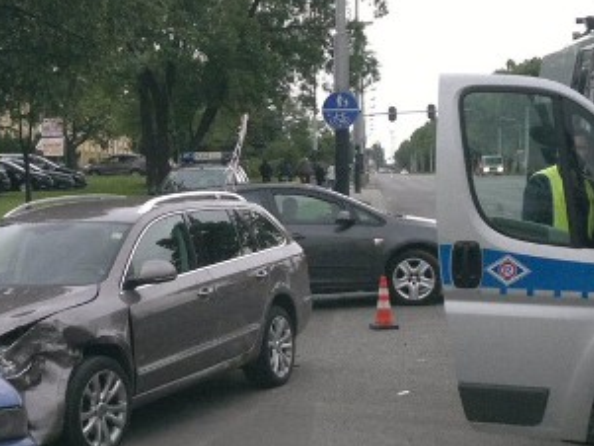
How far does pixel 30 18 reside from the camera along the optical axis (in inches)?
1022

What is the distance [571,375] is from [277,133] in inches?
2439

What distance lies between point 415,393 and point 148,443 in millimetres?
2590

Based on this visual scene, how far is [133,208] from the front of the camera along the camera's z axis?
11.6 metres

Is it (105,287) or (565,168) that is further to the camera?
(105,287)

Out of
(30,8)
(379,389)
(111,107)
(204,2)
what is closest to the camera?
(379,389)

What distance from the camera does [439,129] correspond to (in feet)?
26.4

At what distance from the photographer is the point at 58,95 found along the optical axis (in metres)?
27.3

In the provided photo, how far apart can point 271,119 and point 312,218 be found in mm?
42257

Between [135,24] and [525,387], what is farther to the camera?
[135,24]

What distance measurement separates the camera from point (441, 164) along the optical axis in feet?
27.0

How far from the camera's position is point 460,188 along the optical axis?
8.20 m

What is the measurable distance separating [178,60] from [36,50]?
72.9 feet

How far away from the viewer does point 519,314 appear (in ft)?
26.4

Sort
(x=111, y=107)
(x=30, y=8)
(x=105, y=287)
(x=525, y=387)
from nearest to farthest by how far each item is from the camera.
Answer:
(x=525, y=387), (x=105, y=287), (x=30, y=8), (x=111, y=107)

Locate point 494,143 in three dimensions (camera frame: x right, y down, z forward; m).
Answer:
(1.01, -0.41, 8.18)

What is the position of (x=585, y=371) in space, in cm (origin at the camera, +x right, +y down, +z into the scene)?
(144, 74, 787)

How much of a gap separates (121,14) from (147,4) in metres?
1.01

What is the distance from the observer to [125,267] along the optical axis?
35.2 feet

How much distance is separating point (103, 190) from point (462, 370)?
5043 cm

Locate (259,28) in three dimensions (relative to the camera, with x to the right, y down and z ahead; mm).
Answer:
(-1223, -6280, 51352)

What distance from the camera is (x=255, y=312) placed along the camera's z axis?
40.5 ft

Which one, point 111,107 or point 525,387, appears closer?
point 525,387
